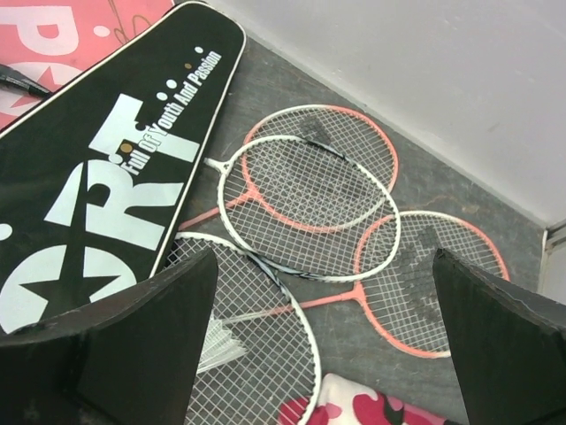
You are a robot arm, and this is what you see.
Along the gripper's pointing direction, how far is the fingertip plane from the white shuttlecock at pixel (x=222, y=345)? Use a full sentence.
The forward distance from the fingertips along the approach axis to the white shuttlecock at pixel (x=222, y=345) is 1.5in.

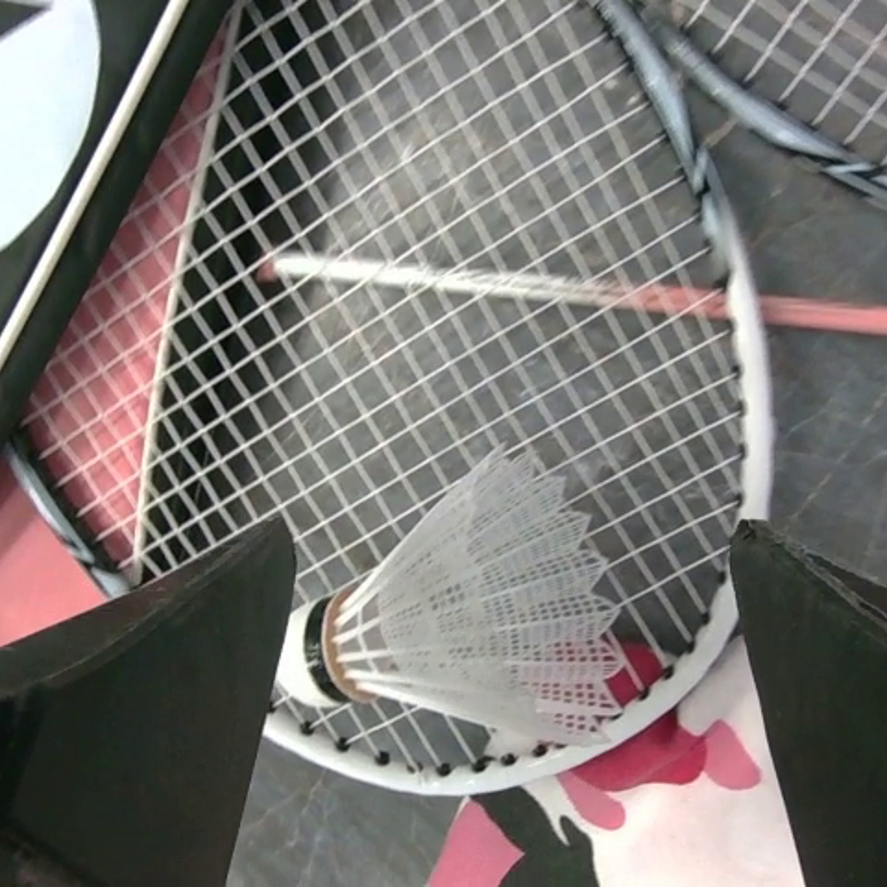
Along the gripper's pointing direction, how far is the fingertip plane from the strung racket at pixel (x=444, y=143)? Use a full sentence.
The forward distance from the fingertips along the approach axis to the strung racket at pixel (x=444, y=143) is 4.2in.

